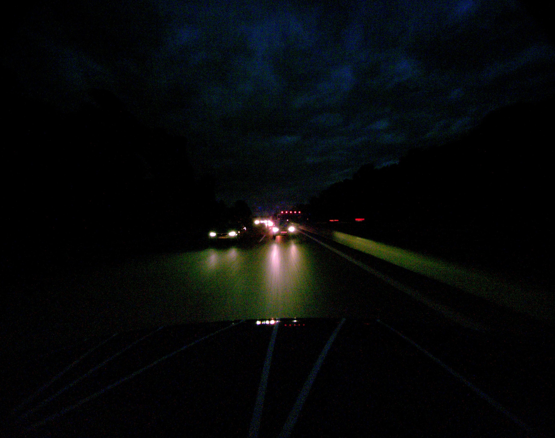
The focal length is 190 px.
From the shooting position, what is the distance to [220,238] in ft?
42.7

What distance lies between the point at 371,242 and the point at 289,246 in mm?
4897

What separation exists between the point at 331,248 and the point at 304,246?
5.71ft

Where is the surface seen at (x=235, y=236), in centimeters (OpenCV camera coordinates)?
(-293, 102, 1315)

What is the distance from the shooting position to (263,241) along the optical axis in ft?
47.5

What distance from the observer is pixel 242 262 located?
25.0ft

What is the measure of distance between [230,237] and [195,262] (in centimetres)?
515

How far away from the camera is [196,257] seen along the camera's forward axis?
899cm

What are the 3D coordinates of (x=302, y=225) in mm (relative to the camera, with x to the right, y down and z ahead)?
(3694, 746, 30149)

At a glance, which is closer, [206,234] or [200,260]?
[200,260]

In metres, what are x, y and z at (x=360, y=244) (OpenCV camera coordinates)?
(3.71, 1.08, 8.83)

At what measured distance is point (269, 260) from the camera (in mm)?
7994

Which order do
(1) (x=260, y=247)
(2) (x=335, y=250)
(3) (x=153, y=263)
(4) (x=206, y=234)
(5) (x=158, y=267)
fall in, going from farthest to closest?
(4) (x=206, y=234) > (1) (x=260, y=247) > (2) (x=335, y=250) > (3) (x=153, y=263) > (5) (x=158, y=267)

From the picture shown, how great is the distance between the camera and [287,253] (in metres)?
9.45

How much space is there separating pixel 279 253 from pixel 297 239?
581cm

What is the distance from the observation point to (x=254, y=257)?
8.71 m

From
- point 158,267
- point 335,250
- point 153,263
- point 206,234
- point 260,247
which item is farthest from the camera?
point 206,234

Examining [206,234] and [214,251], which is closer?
[214,251]

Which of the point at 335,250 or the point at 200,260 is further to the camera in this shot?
the point at 335,250

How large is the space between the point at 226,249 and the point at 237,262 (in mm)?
3875

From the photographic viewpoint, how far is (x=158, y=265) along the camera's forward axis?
7605mm

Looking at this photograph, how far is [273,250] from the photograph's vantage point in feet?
33.4

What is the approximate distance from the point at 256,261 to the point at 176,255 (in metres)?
4.68
